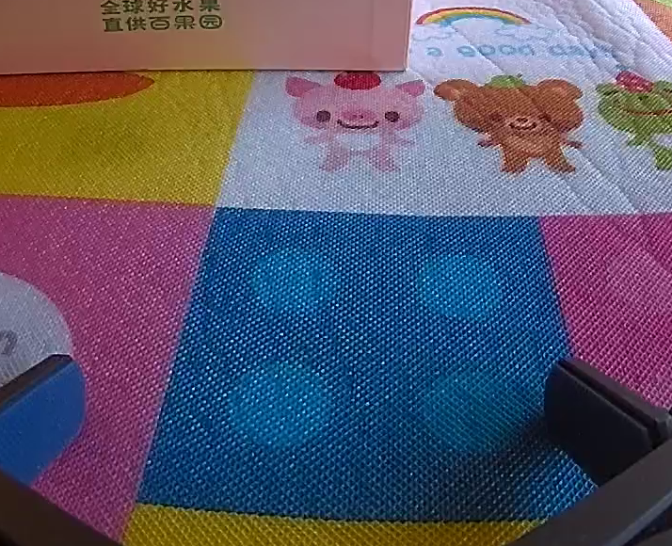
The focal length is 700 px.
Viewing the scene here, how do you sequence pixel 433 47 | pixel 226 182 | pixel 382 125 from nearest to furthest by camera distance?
1. pixel 226 182
2. pixel 382 125
3. pixel 433 47

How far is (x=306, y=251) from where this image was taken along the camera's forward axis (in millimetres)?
192

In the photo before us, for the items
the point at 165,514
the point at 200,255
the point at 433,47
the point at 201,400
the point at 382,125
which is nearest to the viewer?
the point at 165,514

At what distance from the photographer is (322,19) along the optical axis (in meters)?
0.26

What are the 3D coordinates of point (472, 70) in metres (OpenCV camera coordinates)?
(0.056, -0.082, 0.275)

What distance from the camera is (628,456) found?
0.328ft

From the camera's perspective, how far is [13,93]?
0.26m

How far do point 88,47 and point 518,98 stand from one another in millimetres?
172

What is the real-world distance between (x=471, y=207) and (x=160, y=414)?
11.0cm

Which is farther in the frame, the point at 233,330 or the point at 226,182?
the point at 226,182

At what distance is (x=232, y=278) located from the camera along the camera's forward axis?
0.601 feet

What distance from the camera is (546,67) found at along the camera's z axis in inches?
10.92

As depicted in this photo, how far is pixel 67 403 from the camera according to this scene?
13.2 cm

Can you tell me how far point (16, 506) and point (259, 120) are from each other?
19.4 centimetres

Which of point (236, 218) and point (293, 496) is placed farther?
point (236, 218)

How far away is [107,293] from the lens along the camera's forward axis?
17.8 centimetres

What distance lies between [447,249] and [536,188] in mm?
43

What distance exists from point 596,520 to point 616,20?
310 mm

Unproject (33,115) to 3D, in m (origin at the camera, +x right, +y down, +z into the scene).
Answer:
(-0.115, -0.058, 0.244)

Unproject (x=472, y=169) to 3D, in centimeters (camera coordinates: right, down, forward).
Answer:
(4.4, -3.3, 22.2)

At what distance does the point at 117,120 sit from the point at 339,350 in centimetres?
13.4

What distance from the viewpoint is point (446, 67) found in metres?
0.28

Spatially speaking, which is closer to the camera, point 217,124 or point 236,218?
point 236,218
